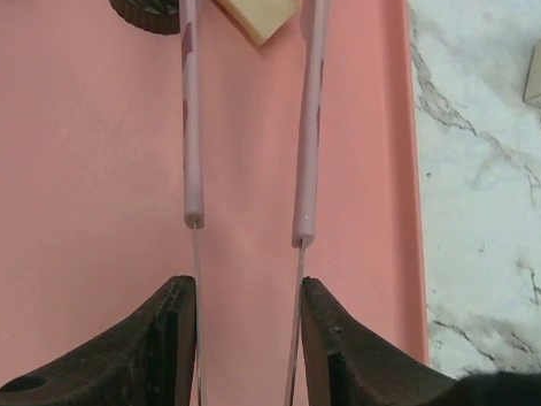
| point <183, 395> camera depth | 11.9 centimetres |
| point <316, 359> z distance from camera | 9.6 centimetres |
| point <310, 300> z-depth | 11.7 centimetres |
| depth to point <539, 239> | 24.3 centimetres |
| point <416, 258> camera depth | 21.8 centimetres |
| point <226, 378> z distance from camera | 20.7 centimetres |
